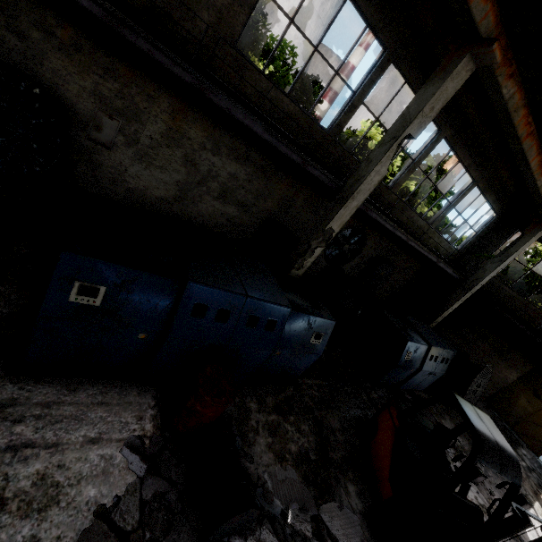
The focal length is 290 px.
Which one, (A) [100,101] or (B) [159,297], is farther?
(A) [100,101]

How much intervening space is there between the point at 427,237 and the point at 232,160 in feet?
36.5

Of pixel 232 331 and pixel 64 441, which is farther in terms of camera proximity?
pixel 232 331

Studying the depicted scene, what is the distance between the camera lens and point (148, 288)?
3829 mm

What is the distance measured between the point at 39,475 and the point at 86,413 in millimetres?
758

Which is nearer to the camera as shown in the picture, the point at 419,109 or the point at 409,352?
the point at 419,109

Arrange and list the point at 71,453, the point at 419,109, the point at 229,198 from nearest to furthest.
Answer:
the point at 71,453
the point at 419,109
the point at 229,198

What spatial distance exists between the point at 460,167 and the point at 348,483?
8283cm

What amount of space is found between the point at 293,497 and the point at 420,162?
1181cm

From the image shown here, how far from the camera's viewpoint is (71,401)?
369cm

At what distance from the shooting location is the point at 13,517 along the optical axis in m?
2.68

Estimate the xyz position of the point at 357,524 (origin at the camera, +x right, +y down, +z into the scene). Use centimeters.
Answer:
(145, 429, 486)

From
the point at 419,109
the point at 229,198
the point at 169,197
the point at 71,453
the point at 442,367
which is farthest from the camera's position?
the point at 442,367

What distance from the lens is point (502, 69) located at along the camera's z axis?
255 inches

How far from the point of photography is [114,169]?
7604 millimetres

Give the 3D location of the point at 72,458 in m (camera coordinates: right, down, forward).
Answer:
(-2.29, 2.16, 3.27)

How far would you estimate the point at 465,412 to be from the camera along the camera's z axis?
509 cm

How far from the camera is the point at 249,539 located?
347 centimetres

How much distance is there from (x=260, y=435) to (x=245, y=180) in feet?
23.4

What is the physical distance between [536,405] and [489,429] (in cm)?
1243

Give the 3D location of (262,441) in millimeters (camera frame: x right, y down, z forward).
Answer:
(-159, 2969, 4982)

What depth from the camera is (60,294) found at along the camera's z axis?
10.8 feet

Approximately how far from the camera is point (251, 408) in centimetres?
540
